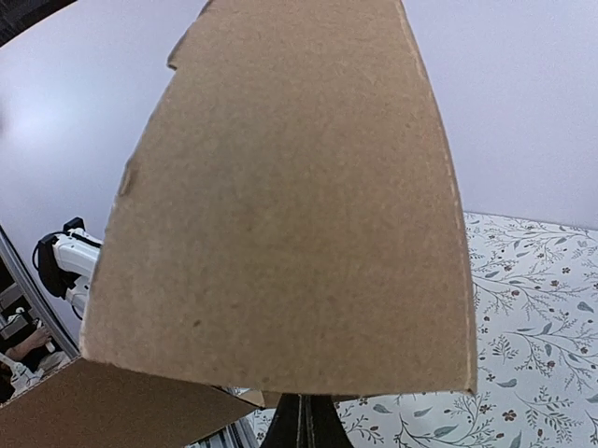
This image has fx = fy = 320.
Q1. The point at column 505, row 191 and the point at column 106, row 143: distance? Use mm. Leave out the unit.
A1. 905

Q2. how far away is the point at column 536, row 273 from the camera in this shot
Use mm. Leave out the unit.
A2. 454

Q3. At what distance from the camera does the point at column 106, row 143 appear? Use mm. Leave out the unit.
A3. 599

